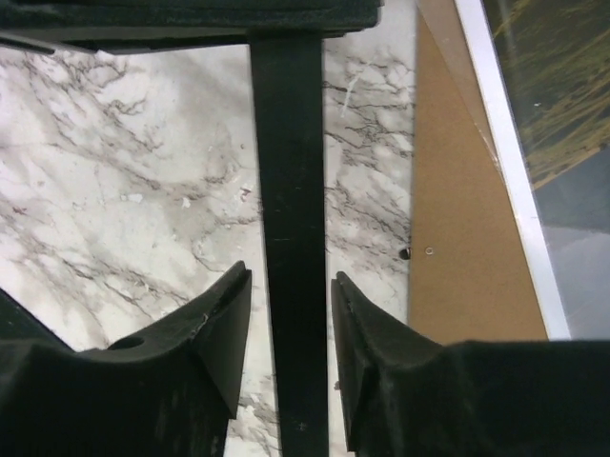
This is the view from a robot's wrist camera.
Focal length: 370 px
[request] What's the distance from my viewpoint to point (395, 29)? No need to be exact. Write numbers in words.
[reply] twenty-two centimetres
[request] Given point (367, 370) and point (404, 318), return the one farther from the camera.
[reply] point (404, 318)
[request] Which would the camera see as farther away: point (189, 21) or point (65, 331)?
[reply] point (65, 331)
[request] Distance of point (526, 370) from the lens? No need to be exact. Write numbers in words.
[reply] three centimetres
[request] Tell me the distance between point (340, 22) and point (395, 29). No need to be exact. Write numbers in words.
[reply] fifteen centimetres
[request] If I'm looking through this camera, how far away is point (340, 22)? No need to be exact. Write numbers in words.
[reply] nine centimetres
